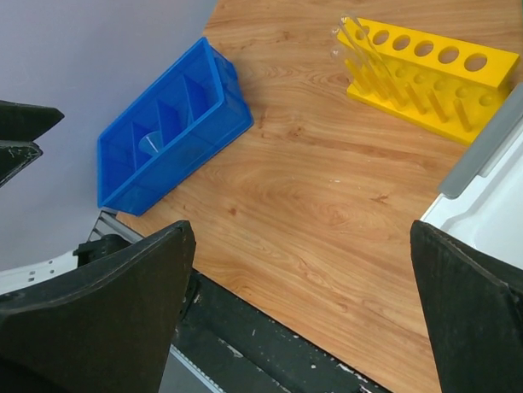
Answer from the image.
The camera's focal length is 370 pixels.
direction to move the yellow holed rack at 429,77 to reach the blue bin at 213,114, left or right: left
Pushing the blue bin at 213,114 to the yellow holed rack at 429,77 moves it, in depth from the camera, closer
